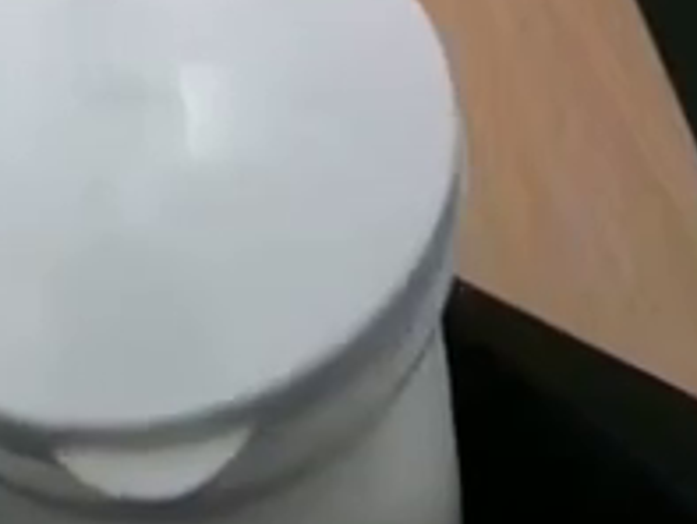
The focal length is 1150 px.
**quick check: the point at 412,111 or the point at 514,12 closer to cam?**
Should be the point at 412,111.

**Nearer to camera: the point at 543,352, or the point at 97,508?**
The point at 97,508 is closer to the camera.

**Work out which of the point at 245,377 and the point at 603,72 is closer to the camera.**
The closer one is the point at 245,377.

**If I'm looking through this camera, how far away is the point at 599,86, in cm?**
I'd estimate 15.8 cm.

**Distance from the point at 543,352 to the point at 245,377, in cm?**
It comes to 3.6 cm.

